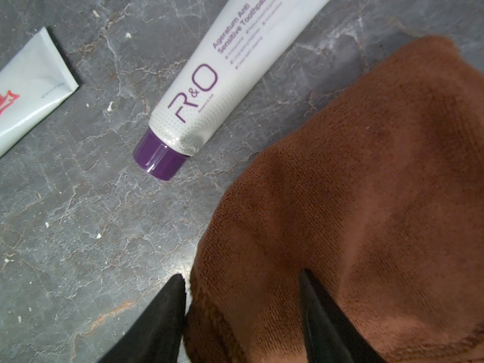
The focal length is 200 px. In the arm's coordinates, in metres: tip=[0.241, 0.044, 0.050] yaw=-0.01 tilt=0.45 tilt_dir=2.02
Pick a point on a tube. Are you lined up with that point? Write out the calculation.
Tube: at (253, 31)
Going straight down, the gripper lands at: (241, 293)
Offset right in the image ≈ 0.002 m
Offset up in the image ≈ 0.119 m
Image right, in the arm's axes = (cos(yaw), sin(yaw)) = (cos(-0.01), sin(-0.01)) = (1.000, -0.010)
Image up, in the arm's axes = (-sin(yaw), cos(yaw)) = (0.010, 1.000)
Move = offset right × image right + offset up × image up = 0.002 × (1.000, -0.010) + 0.119 × (0.010, 1.000) = (0.003, 0.119) m
Target = tip + move = (0.241, 0.044) + (0.003, 0.119) = (0.244, 0.163) m
Length of the move = √(0.003² + 0.119²) = 0.119 m
Lined up (within 0.02 m)? 0.119 ≥ 0.02, so no
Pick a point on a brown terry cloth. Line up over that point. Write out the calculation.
Brown terry cloth: at (388, 199)
Going straight down, the gripper lands at: (241, 293)
Offset right in the image ≈ 0.070 m
Offset up in the image ≈ 0.040 m
Image right, in the arm's axes = (cos(yaw), sin(yaw)) = (cos(-0.01), sin(-0.01)) = (1.000, -0.010)
Image up, in the arm's axes = (-sin(yaw), cos(yaw)) = (0.010, 1.000)
Move = offset right × image right + offset up × image up = 0.070 × (1.000, -0.010) + 0.040 × (0.010, 1.000) = (0.070, 0.039) m
Target = tip + move = (0.241, 0.044) + (0.070, 0.039) = (0.311, 0.083) m
Length of the move = √(0.070² + 0.039²) = 0.080 m
Lined up before moving (within 0.02 m)? 0.080 ≥ 0.02, so no
